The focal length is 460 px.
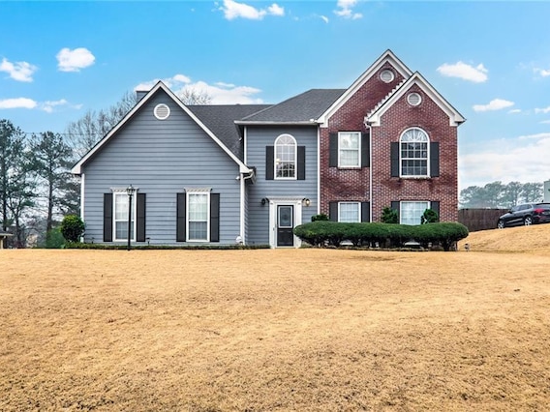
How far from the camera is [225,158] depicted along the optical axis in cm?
1802

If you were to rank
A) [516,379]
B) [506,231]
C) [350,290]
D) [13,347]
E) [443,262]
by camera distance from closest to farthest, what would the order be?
1. [516,379]
2. [13,347]
3. [350,290]
4. [443,262]
5. [506,231]

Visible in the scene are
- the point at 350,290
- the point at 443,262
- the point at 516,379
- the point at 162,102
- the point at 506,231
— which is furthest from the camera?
the point at 506,231

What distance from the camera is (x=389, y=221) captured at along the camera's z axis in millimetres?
18316

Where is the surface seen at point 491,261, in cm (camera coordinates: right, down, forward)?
(574, 148, 1234)

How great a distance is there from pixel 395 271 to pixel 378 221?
28.7 ft

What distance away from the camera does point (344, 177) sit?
1982cm

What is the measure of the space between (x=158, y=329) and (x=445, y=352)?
3847 millimetres

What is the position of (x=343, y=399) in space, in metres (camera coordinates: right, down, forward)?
(0.71, 2.01, 4.80)

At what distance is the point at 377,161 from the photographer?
771 inches

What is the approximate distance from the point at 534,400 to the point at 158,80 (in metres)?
16.1

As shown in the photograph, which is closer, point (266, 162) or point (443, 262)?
point (443, 262)

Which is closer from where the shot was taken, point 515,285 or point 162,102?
point 515,285

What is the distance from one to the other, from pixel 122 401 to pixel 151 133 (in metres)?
14.4

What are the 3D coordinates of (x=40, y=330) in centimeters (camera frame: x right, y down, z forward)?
(-336, 178, 663)

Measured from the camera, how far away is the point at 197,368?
5371 millimetres

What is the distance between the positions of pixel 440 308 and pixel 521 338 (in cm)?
144

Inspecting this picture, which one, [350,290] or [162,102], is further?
[162,102]

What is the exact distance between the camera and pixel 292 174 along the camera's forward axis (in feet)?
65.4

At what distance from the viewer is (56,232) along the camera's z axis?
92.6ft

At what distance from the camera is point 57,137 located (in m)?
38.3

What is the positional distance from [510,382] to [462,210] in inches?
1107

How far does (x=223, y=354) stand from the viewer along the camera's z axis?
5677 mm
